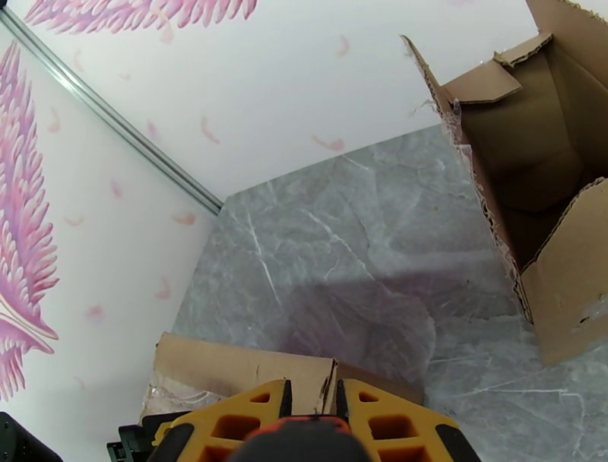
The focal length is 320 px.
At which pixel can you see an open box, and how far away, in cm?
(566, 297), 10.0 cm

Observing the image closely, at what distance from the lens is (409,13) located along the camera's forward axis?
34.0 centimetres

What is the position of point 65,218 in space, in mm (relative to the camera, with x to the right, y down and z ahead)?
(-543, -28, 537)

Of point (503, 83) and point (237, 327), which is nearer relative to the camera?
point (503, 83)

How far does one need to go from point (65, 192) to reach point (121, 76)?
11.27 inches

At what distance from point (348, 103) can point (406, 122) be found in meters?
0.10

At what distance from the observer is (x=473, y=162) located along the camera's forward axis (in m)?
0.12

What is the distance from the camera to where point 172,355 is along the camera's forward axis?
10.78 inches

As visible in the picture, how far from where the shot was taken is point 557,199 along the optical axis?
0.28 metres

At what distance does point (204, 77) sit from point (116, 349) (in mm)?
597

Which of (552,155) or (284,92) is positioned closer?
(552,155)

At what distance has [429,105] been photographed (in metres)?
0.46

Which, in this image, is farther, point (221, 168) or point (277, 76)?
point (221, 168)

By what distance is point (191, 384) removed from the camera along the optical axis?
24.2cm

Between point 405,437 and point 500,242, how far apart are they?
67 millimetres

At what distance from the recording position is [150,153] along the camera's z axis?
0.71 metres

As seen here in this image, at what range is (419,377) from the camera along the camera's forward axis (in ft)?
0.94

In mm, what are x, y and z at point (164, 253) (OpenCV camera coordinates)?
(-359, 54, 718)
